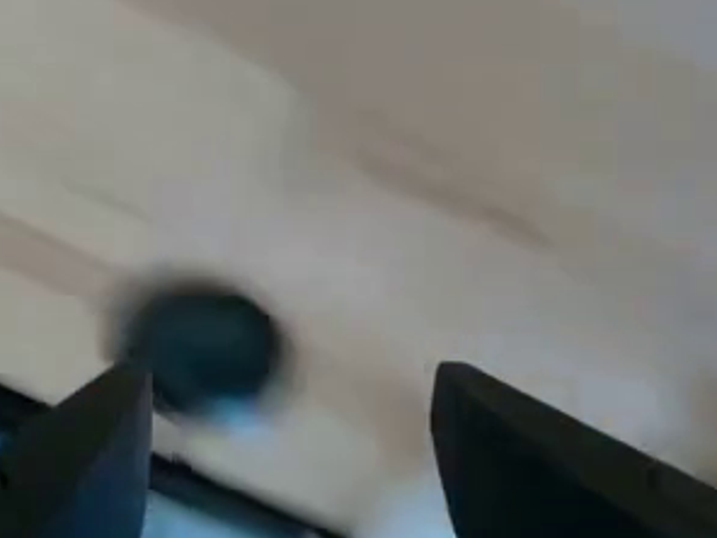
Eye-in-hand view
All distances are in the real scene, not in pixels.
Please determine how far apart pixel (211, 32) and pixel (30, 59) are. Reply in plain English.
distance from pixel (211, 32) to pixel (30, 59) is roughly 5.7 centimeters
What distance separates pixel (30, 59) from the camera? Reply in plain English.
Pixel (30, 59) lies at roughly 22.0 centimeters from the camera.
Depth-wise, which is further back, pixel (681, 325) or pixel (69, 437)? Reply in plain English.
In terms of distance to the camera, between pixel (681, 325) and pixel (69, 437) the larger belongs to pixel (681, 325).
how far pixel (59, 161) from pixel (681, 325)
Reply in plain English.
The distance of pixel (59, 161) from pixel (681, 325) is about 20.3 centimeters.
